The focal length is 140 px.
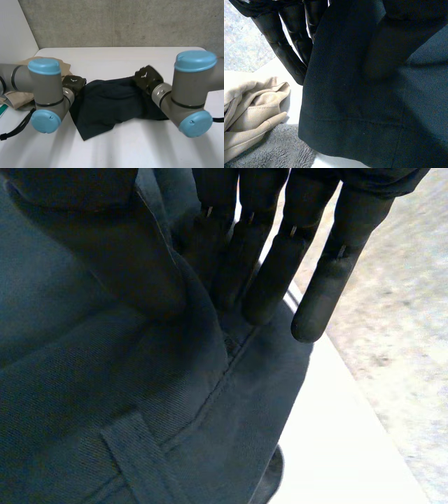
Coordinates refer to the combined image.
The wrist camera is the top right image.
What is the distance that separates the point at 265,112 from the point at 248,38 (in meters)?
0.47

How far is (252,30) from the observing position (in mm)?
523

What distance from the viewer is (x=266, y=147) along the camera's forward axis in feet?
0.56

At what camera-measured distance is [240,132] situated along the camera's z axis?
0.537 feet

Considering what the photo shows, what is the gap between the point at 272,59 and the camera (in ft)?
1.94

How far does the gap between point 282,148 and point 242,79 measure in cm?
11.3

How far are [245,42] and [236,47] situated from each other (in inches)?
1.59

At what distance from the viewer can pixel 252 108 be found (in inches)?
7.46

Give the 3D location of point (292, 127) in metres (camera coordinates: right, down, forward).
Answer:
(-0.061, 0.058, 0.190)

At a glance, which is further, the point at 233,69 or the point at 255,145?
the point at 233,69

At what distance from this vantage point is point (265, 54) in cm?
57.6

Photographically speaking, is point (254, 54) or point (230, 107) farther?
point (254, 54)

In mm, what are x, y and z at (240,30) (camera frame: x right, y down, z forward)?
(-357, -206, 506)

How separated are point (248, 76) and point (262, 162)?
0.12m

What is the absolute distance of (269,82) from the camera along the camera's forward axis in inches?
9.67

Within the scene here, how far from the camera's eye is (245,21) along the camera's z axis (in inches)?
19.82

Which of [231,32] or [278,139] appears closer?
[278,139]
